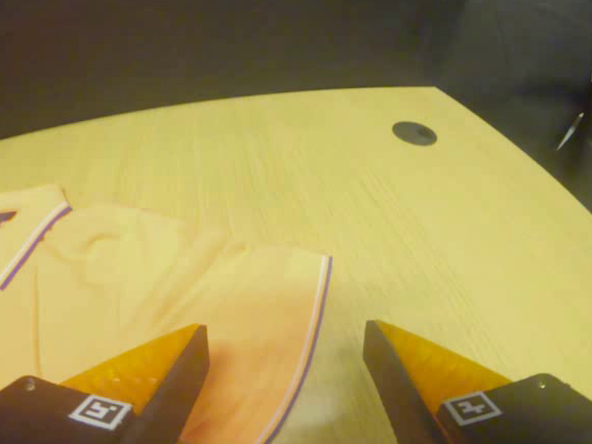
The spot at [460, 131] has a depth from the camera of 34.2 cm.
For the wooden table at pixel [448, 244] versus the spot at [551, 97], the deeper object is the spot at [551, 97].
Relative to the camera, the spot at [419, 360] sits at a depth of 11.0 cm.
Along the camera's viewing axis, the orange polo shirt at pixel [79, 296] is 17.4 cm out.
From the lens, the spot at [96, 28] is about 25.0 cm away.
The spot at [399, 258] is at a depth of 21.2 cm.
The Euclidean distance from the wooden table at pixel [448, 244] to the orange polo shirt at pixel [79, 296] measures 25.7 cm.
